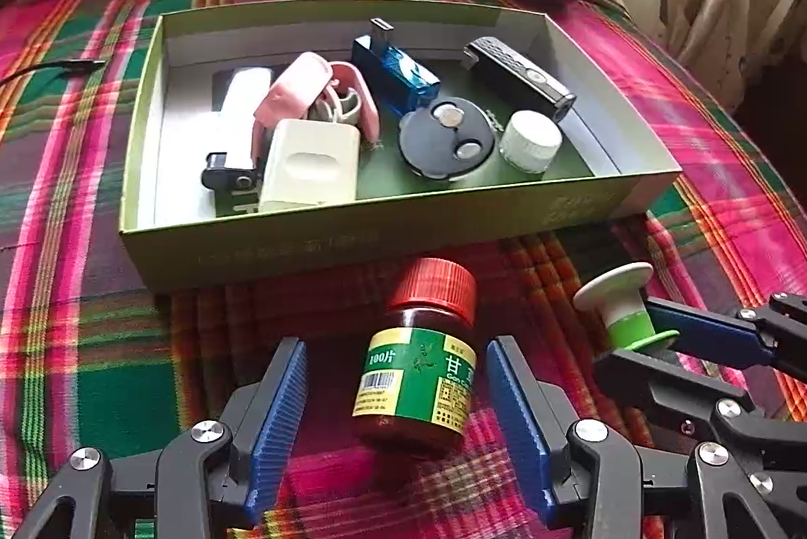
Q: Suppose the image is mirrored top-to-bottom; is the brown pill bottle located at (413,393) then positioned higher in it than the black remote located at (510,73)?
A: Yes.
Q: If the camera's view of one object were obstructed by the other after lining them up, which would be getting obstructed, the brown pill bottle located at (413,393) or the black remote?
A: The black remote.
